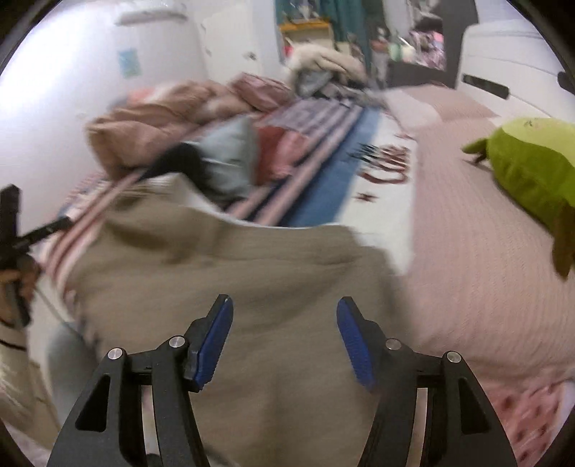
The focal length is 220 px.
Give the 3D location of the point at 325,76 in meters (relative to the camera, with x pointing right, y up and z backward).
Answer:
(0.321, 1.286, -1.321)

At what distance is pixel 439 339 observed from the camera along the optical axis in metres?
0.14

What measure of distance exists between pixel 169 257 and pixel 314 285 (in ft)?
0.59

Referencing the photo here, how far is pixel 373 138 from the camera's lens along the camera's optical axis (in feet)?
1.85

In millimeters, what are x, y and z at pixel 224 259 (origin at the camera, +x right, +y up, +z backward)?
(-68, -18, -250)

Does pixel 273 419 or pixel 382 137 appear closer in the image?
pixel 273 419

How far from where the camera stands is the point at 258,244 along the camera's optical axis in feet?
0.84

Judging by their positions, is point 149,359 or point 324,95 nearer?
point 149,359

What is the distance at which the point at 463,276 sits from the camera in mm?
156

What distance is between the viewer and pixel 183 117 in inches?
32.15

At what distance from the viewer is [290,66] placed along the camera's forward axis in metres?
1.28

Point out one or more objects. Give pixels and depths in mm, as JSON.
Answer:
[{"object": "pink cover", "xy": [467, 234], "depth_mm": 184}]

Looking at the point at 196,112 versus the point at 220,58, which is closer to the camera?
the point at 196,112

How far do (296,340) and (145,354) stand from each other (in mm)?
141

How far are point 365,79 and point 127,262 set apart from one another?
78.00 inches

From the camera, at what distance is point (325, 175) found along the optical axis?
43.8 cm

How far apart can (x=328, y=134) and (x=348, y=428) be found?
0.70 m

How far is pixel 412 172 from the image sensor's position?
15.89 inches
